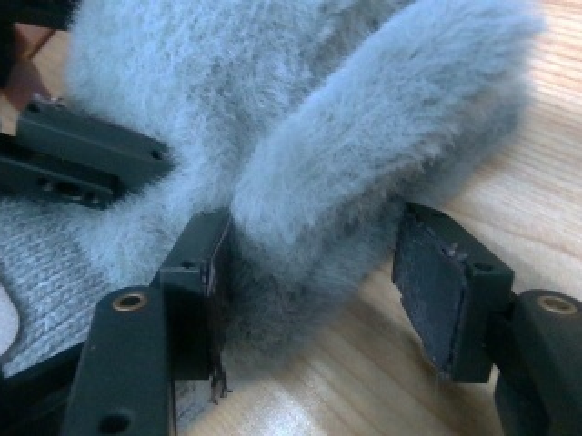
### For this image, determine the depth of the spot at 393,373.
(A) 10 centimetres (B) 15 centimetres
A

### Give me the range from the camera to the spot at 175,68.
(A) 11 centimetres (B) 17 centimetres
A

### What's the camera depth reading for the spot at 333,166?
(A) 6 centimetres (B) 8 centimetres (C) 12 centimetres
B

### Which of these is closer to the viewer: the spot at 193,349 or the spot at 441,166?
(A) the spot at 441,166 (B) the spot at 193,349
B

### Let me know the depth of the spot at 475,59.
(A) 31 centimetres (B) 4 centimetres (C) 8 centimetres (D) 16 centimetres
C

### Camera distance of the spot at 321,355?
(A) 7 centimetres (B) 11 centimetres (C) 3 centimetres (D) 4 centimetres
B

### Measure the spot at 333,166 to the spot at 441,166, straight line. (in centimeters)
3 centimetres

